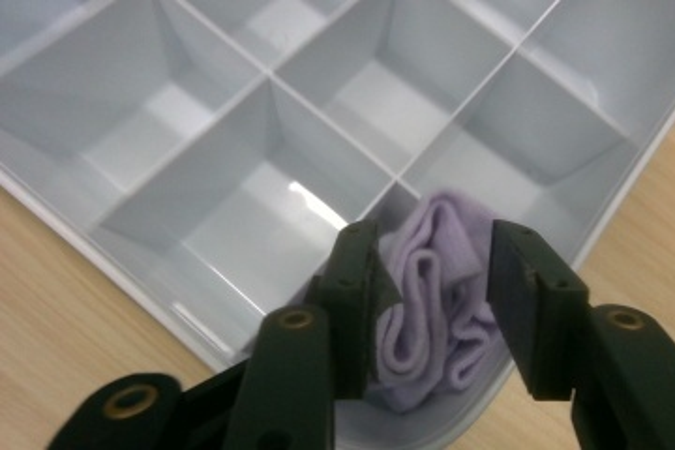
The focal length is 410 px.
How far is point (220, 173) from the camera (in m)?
0.170
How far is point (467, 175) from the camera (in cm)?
21.1
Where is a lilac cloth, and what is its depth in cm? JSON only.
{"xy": [437, 332], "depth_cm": 13.3}
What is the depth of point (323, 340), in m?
0.063
